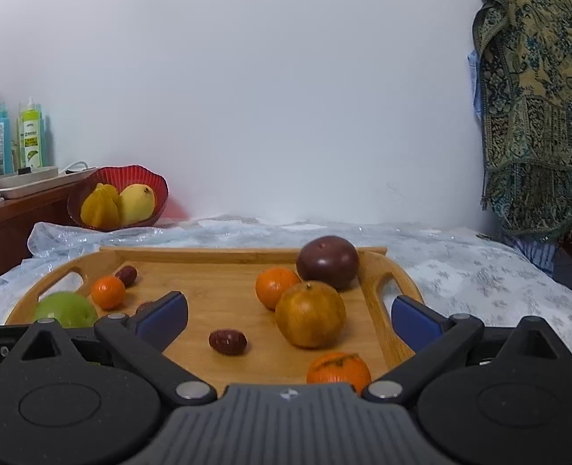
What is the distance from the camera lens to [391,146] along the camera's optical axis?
2.152 feet

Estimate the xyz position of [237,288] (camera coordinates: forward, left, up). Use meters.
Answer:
(0.334, 0.050, -0.058)

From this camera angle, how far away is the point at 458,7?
537mm

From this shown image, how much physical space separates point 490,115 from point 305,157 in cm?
42.1

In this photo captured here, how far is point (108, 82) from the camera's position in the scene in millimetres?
667

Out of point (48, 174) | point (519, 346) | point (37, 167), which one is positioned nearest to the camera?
point (519, 346)

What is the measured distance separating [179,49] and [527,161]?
0.762 metres

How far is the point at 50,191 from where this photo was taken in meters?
0.523

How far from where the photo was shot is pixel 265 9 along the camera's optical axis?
0.590m

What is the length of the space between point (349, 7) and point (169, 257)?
60.8cm

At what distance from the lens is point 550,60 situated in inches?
17.93

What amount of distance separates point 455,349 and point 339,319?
16.3 centimetres

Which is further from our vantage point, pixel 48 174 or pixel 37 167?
pixel 37 167

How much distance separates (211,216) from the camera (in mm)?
741

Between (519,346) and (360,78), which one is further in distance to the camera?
(360,78)

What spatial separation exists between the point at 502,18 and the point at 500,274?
1.816ft

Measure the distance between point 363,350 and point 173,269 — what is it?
0.810 feet

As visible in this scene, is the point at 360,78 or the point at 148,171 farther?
the point at 148,171

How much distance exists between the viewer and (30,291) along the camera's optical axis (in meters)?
0.247

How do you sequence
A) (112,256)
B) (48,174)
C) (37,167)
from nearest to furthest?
(112,256), (48,174), (37,167)

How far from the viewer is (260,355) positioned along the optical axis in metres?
0.233

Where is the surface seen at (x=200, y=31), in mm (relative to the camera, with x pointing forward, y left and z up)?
(616, 194, 445)

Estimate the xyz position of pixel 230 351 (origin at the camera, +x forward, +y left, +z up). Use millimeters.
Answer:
(229, 41, -88)
